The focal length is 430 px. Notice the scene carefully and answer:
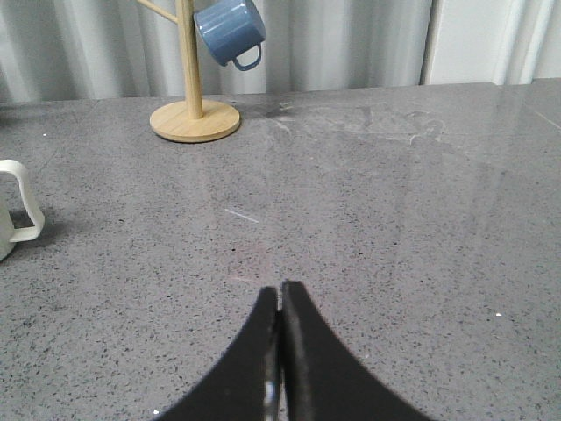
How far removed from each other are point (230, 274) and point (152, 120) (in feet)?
1.09

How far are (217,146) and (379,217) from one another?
0.810 ft

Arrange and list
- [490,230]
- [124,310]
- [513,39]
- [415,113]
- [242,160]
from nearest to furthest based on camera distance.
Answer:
[124,310] < [490,230] < [242,160] < [415,113] < [513,39]

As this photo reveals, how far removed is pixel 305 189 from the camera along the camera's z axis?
0.48 metres

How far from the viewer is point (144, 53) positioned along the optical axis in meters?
0.71

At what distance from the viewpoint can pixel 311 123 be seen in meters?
0.63

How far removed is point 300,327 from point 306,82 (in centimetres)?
72.3

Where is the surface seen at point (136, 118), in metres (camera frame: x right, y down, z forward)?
(-0.213, -0.123, 0.654)

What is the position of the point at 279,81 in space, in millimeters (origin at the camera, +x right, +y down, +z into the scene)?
(3, -211, 766)

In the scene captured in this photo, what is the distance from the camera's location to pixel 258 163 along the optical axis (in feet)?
1.73

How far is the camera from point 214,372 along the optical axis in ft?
0.24

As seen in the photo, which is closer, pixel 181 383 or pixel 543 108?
pixel 181 383

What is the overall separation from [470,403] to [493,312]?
3.31 inches

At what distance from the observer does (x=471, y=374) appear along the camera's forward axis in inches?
11.13

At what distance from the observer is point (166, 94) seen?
0.75 m

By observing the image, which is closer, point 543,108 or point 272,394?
point 272,394

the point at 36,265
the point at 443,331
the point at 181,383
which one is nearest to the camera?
the point at 181,383

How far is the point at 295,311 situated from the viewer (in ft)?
0.31

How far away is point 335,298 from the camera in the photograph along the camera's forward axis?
0.34 metres

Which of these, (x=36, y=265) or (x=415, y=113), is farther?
(x=415, y=113)

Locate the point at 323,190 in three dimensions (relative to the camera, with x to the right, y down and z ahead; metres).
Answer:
(0.051, -0.011, 0.473)

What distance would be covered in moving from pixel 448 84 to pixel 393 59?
106mm

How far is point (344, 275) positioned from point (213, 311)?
4.36 inches
